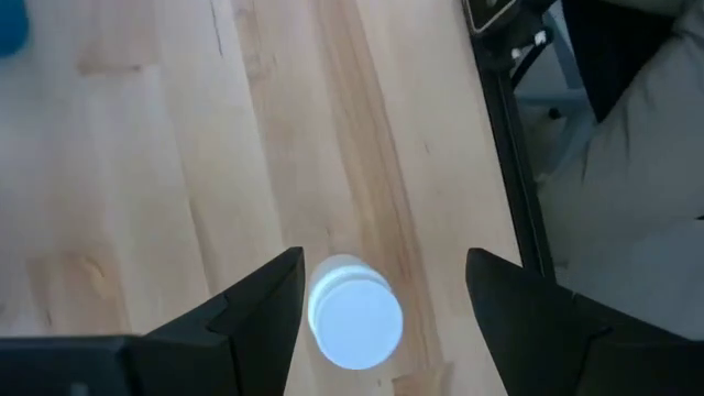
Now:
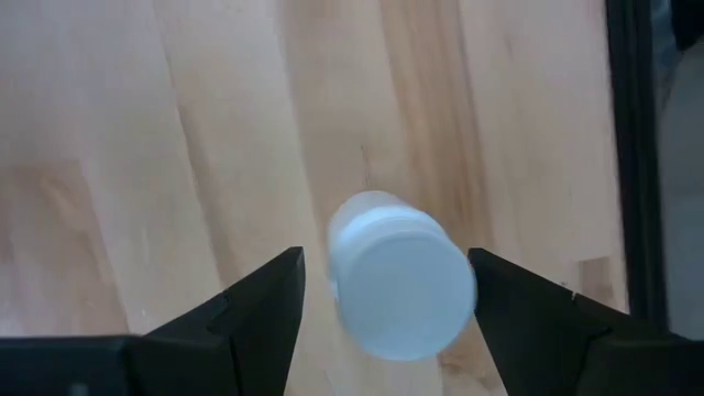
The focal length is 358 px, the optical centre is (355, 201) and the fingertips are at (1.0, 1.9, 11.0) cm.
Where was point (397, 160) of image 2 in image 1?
[352, 232]
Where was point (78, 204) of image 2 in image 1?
[107, 275]
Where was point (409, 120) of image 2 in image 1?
[359, 203]
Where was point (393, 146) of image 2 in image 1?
[349, 223]
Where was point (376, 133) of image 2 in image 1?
[336, 214]
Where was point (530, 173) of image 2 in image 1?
[451, 239]
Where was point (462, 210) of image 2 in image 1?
[403, 269]
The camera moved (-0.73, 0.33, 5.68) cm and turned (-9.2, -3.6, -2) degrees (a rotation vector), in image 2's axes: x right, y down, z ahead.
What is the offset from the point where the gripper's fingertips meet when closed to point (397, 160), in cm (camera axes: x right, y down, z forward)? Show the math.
Same point in image 1: (352, 232)
Lens distortion: small
Corrected for the turn = (352, 232) rotated by (9.2, 3.6, 2) degrees = (374, 175)
Parallax in x = 374 - 397 = -23 px
Pixels from centre = 374 - 355 = 19 px
Depth = (focal length · move right - pixels from centre · move ahead) / parallax = (358 · (-0.73) - 19 · 5.68) / (-23) = (-261.34 - 107.92) / (-23) = -369.26 / (-23) = 16.1 cm
Right of the camera = (x - centre x) · depth / focal length = (397 - 355) · 16.1 / 358 = 1.9 cm
Down from the camera = (y - centre y) · depth / focal length = (160 - 201) · 16.1 / 358 = -1.8 cm
Offset = (right, down, depth) - fingertips = (1.9, -1.8, 16.1) - (1.0, 1.9, 11.0) = (0.9, -3.7, 5.1) cm
If I closed now, would that point be between the fingertips? no
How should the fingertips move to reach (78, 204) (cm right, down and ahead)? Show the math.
Same point in image 1: (107, 275)
Lens distortion: small
Corrected for the turn = (107, 275) rotated by (9.2, 3.6, 2) degrees = (142, 207)
Parallax in x = 142 - 78 = 64 px
Pixels from centre = 142 - 355 = -213 px
Depth = (focal length · move right - pixels from centre · move ahead) / parallax = (358 · (-0.73) - (-213) · 5.68) / 64 = (-261.34 - (-1209.84)) / 64 = 948.5 / 64 = 14.8 cm
Right of the camera ≈ -11.6 cm
Down from the camera ≈ 0.1 cm
Offset = (right, down, depth) - fingertips = (-11.6, 0.1, 14.8) - (1.0, 1.9, 11.0) = (-12.6, -1.8, 3.8) cm
If I closed now, would that point be between the fingertips? no
